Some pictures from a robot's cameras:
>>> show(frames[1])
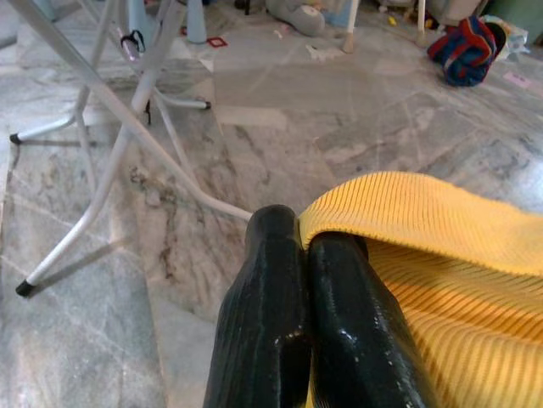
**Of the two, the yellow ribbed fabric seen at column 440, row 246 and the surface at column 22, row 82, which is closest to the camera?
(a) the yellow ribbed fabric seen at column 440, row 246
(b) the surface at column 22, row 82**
a

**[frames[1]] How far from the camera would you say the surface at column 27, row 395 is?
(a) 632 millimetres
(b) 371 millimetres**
a

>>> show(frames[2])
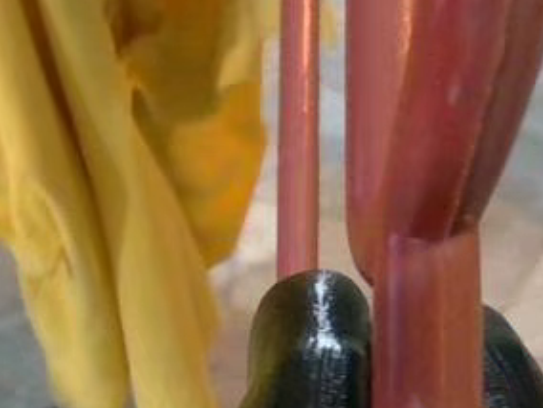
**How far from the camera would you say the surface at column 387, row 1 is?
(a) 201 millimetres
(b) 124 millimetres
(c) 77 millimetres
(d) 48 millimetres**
c

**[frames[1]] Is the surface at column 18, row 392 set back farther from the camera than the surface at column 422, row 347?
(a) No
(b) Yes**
b

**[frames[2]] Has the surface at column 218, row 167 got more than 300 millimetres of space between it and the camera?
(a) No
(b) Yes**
b

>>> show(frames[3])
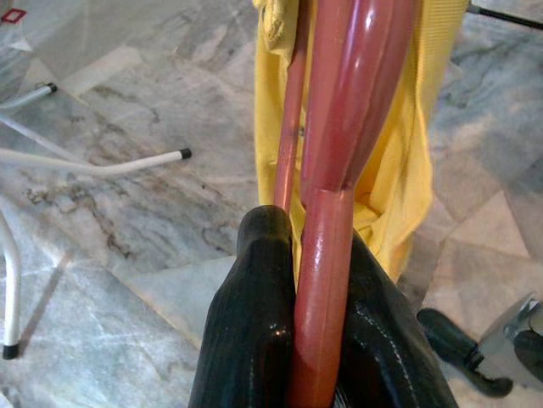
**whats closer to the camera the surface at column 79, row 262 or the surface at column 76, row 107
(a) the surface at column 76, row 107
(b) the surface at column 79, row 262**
b

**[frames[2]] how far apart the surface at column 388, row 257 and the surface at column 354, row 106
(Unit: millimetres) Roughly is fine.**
19 millimetres

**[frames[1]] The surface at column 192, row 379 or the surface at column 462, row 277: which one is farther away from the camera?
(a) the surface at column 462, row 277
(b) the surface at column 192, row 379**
b

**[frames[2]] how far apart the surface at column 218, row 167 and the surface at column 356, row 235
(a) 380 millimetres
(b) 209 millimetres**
a

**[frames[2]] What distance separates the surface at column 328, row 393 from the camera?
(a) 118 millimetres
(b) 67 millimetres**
b

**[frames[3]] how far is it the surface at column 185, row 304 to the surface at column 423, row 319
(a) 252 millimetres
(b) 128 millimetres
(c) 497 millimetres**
c

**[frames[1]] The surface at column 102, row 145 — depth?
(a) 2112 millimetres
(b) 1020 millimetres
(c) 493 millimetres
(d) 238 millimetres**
b

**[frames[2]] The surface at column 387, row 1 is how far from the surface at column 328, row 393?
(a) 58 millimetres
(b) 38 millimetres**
b

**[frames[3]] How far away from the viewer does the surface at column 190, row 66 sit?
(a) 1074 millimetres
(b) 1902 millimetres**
a

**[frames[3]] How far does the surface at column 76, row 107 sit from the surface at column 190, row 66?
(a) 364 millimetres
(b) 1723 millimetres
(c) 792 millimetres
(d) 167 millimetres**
a

